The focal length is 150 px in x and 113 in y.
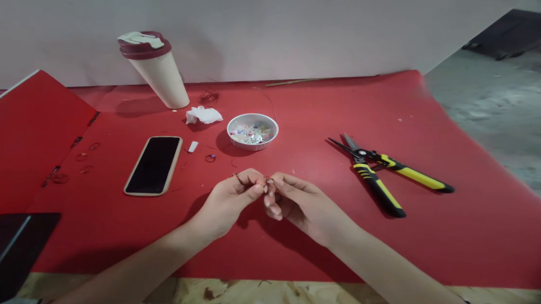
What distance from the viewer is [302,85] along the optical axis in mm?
477

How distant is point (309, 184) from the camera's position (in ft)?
0.746

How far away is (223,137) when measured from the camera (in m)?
0.337

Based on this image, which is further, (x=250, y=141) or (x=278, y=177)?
(x=250, y=141)

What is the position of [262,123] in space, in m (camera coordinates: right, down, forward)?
(-0.020, -0.090, 0.361)

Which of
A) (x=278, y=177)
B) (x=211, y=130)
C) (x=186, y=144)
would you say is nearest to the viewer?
(x=278, y=177)

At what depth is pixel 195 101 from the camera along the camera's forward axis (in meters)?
0.386

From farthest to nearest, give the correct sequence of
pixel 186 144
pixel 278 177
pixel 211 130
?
pixel 211 130
pixel 186 144
pixel 278 177

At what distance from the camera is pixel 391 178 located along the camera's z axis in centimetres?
34.4

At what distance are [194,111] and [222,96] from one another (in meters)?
0.141

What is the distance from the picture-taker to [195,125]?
34.2cm

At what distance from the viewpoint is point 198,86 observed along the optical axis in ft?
1.399

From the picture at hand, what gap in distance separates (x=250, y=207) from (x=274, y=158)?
0.126m

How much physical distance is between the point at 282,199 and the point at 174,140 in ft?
0.854

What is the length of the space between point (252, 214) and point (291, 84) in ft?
1.521

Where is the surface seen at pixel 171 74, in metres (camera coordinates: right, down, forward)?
(-0.201, -0.214, 0.266)

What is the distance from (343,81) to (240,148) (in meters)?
0.419

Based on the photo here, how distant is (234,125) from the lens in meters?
0.341

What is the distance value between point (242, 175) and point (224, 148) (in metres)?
0.134

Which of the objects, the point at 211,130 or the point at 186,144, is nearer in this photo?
the point at 186,144

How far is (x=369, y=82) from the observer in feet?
1.660

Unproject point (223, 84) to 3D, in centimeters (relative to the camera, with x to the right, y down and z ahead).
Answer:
(-14.2, -27.8, 44.2)
